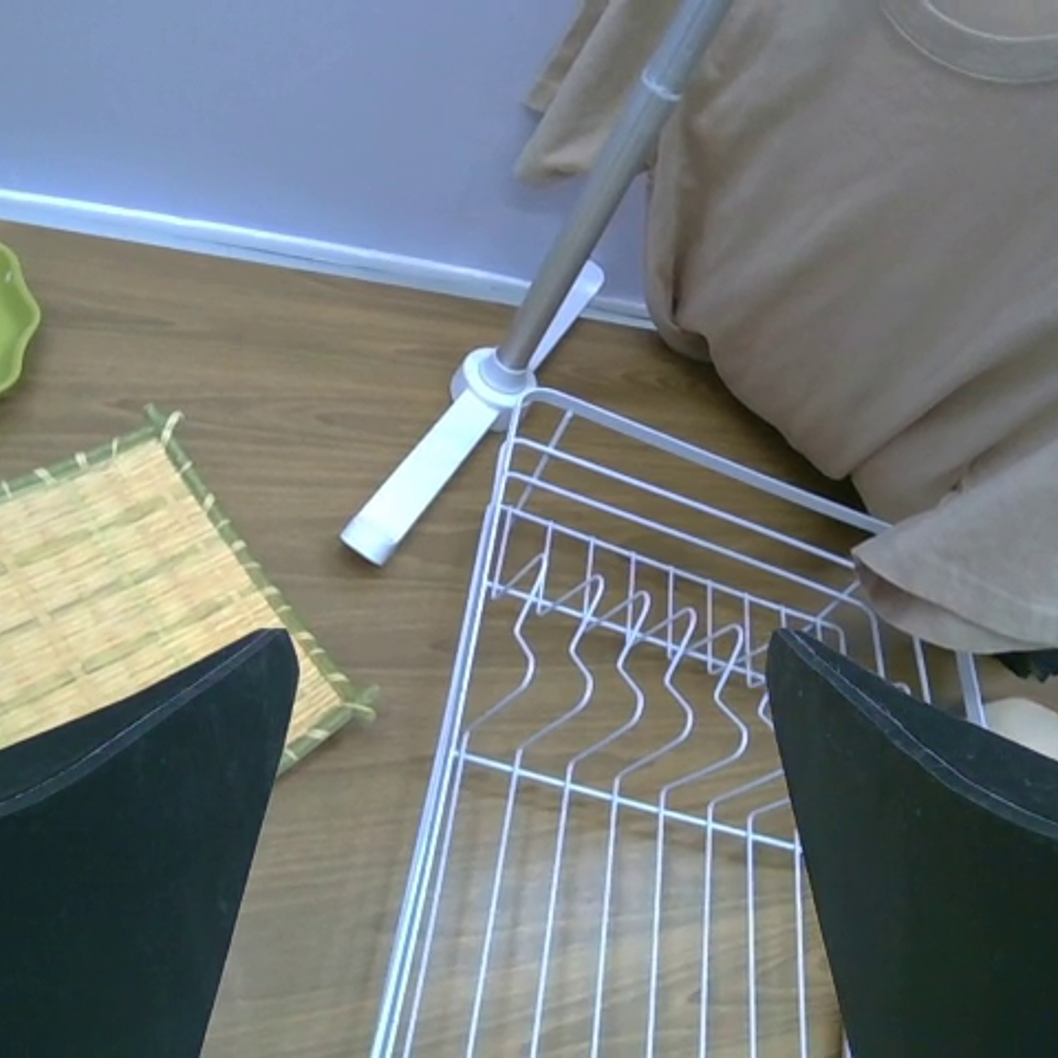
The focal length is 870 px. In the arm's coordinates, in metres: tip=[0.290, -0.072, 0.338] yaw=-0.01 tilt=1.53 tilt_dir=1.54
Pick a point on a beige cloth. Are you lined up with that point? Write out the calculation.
Beige cloth: pixel (957, 232)
Where the gripper would land, going straight down: (269, 979)
Gap right in the picture ≈ 0.250 m
Gap up in the picture ≈ 0.330 m
Picture right, in the arm's axes = (cos(yaw), sin(yaw)) = (cos(-0.01), sin(-0.01)) = (1.000, -0.010)
Picture up, in the arm's axes = (-sin(yaw), cos(yaw)) = (0.010, 1.000)
Move = gap right · picture right + gap up · picture up = 0.250 · (1.000, -0.010) + 0.330 · (0.010, 1.000) = (0.253, 0.328) m
Target = tip + move = (0.290, -0.072) + (0.253, 0.328) = (0.543, 0.256) m
Length of the move = √(0.253² + 0.328²) = 0.414 m
Lined up (within 0.02 m)? 0.414 ≥ 0.02, so no
